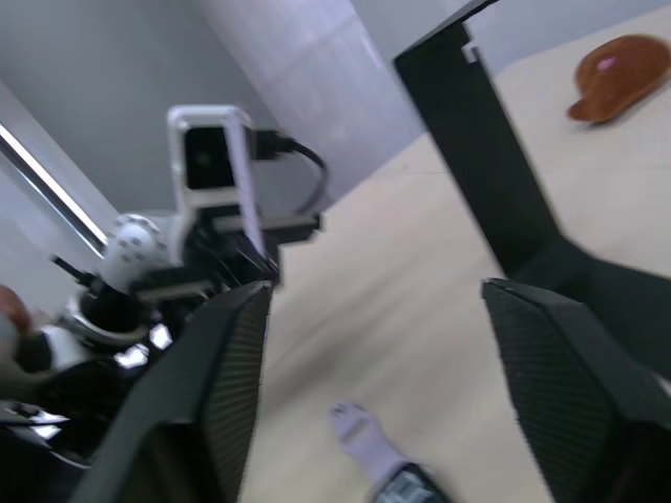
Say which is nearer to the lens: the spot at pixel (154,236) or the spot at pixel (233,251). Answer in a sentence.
The nearer one is the spot at pixel (233,251).
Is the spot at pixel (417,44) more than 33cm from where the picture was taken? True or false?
false
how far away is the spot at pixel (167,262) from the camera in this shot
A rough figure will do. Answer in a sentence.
It's roughly 32cm from the lens.
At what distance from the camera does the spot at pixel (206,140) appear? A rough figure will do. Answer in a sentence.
Its depth is about 23cm.
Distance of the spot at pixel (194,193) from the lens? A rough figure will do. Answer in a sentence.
It's 24cm away.
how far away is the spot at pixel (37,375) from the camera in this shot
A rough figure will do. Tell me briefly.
33cm from the camera.
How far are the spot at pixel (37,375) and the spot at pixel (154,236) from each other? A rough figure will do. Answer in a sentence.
My estimate is 15cm.
